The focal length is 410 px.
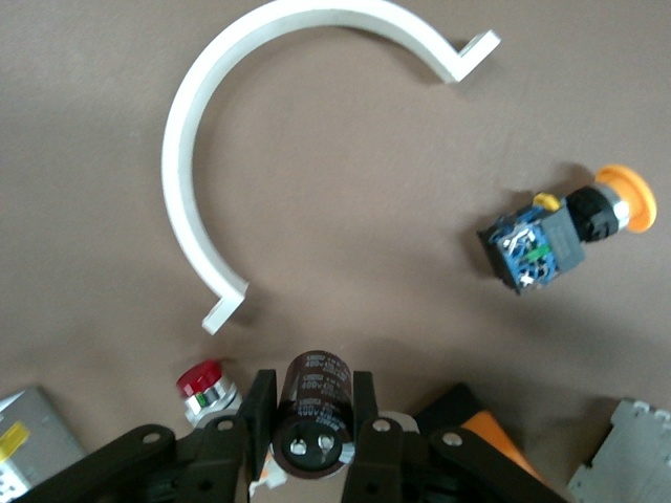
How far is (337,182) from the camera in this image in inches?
8.41

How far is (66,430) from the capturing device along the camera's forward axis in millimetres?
232

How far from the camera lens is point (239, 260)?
21.9 centimetres

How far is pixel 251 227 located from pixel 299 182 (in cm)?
3.5

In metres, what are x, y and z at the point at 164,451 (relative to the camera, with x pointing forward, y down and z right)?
(0.106, 0.051, -0.046)

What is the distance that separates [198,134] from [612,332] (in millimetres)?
262

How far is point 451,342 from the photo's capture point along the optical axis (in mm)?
238

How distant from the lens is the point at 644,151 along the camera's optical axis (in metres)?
0.220

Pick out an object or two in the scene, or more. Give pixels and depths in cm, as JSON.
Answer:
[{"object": "capacitor", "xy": [314, 414], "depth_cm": 13.0}]

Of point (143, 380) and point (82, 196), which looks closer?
point (82, 196)

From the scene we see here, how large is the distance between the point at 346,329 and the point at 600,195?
14.6 cm

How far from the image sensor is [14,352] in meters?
0.222

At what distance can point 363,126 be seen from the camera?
0.683ft

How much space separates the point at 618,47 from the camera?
207 millimetres

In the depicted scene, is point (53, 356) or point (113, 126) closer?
point (113, 126)

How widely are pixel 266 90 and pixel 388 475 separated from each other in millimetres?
178

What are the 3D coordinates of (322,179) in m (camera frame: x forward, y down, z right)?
(0.212, -0.040, -0.009)
